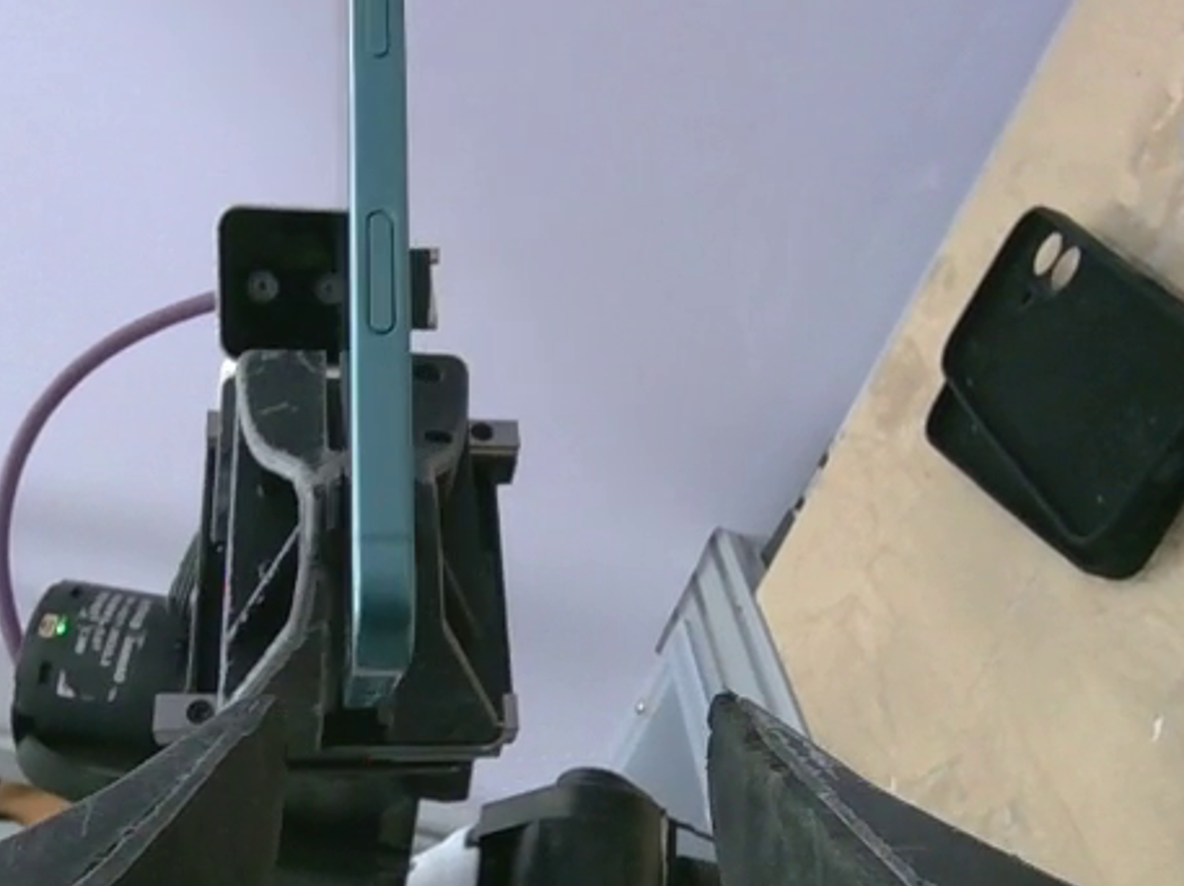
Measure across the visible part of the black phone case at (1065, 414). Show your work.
True size ≈ 9.8 cm
Endpoints: (1001, 504), (1160, 284)
Size in pixels = √((1160 - 1001)² + (504 - 284)²) = 271 px
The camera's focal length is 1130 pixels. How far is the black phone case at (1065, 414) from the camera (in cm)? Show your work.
Depth = focal length · true size / size in pixels = 1130 · 9.8 / 271 = 40.9 cm
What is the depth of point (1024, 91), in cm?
55.6
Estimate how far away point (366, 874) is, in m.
0.362
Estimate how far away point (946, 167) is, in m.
0.579
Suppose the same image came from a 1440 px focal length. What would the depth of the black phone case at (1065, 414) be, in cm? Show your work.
Depth = focal length · true size / size in pixels = 1440 · 9.8 / 271 = 52.1 cm
